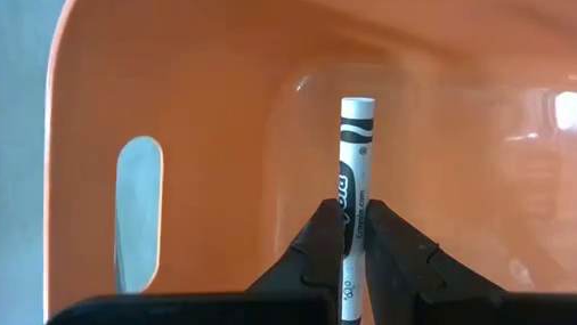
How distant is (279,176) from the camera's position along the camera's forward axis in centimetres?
21.1

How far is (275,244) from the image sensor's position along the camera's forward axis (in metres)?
0.217

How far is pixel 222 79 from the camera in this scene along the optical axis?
0.523 ft

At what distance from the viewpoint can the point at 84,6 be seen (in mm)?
104

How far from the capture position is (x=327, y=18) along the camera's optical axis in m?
0.149

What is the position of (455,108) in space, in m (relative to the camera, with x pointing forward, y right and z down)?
(0.170, 0.080, -0.026)

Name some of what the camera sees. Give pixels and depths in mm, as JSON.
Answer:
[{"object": "white crayon", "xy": [356, 149], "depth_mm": 96}]

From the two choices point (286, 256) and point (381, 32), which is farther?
point (381, 32)

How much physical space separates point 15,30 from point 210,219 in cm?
185.5

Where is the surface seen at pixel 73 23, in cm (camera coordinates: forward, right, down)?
(10.5, -5.9, -3.8)

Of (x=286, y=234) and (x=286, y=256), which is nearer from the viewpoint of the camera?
(x=286, y=256)

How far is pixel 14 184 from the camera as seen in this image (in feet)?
5.538

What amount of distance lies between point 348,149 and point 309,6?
6.9 cm

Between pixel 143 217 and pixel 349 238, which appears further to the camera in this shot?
pixel 143 217

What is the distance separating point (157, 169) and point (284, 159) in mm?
76

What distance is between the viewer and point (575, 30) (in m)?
0.120

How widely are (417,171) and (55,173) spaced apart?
0.490 ft

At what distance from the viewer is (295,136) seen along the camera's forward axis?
205mm
